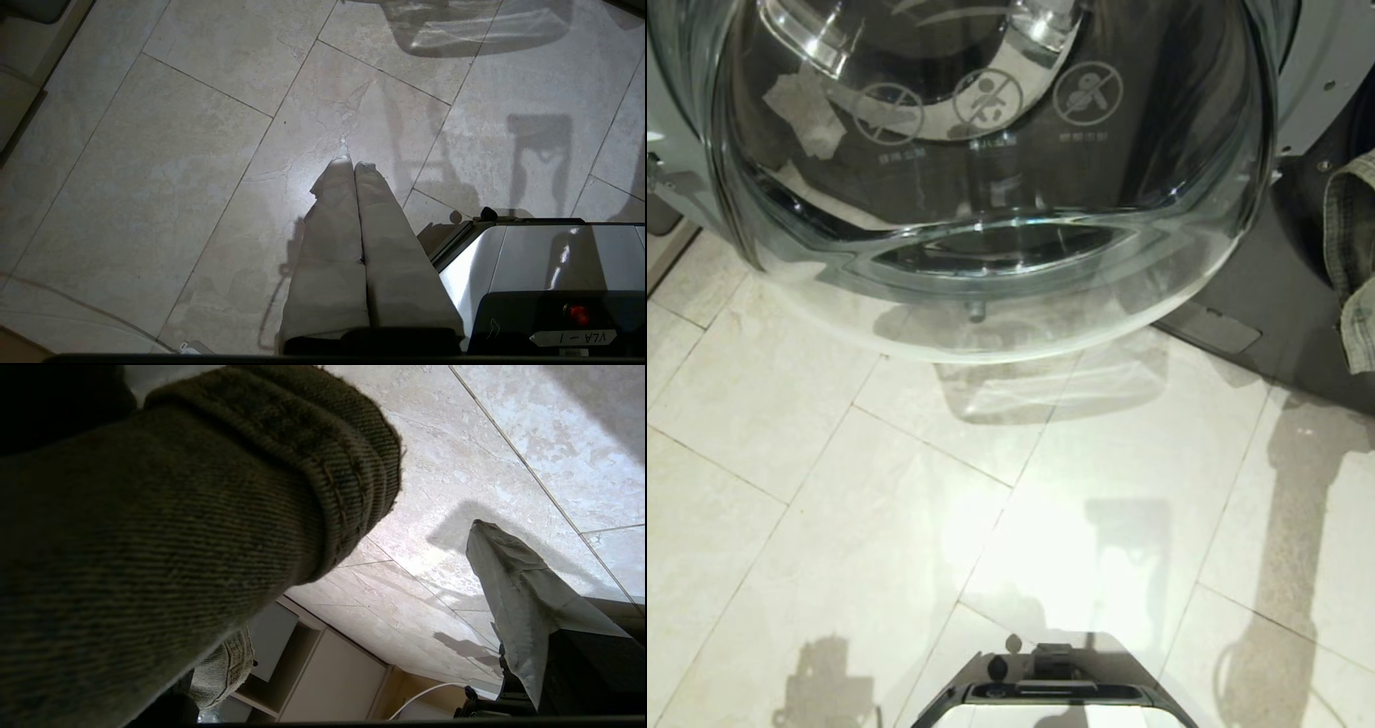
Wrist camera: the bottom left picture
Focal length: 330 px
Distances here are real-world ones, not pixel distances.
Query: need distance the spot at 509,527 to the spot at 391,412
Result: 207 mm
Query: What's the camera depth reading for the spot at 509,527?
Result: 414 mm
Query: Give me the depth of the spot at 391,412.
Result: 377 mm
